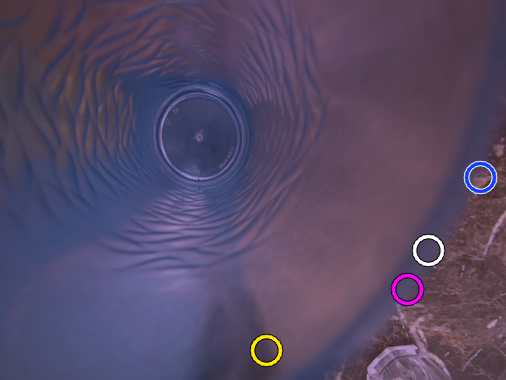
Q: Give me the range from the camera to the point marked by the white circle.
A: 19.4 cm
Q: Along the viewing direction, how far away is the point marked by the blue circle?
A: 18.8 cm
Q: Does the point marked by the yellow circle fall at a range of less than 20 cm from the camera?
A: yes
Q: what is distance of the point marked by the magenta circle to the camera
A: 19.8 cm
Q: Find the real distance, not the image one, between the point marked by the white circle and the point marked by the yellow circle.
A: 17.8 cm
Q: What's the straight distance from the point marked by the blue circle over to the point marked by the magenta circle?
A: 10.6 cm
